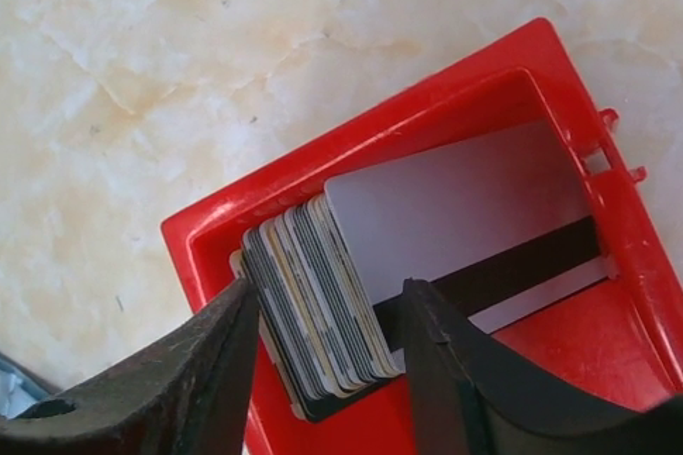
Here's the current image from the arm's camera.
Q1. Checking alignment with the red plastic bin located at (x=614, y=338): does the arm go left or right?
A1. Right.

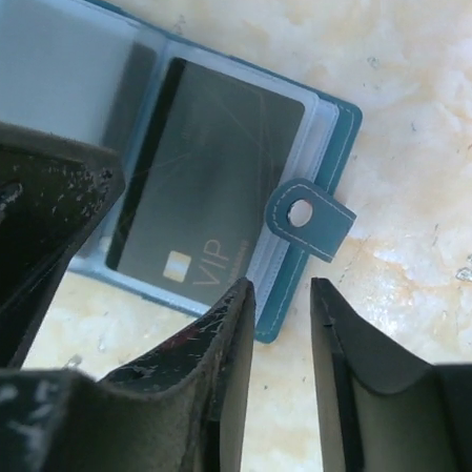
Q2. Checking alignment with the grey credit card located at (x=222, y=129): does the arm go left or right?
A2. Left.

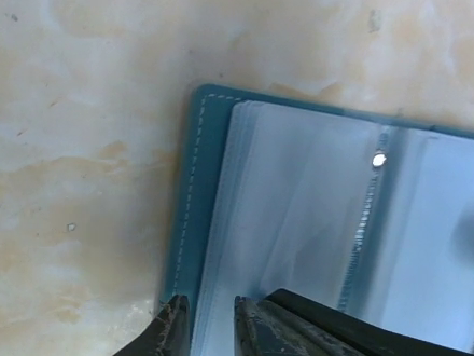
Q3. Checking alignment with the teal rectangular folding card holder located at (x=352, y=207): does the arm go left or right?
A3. Right.

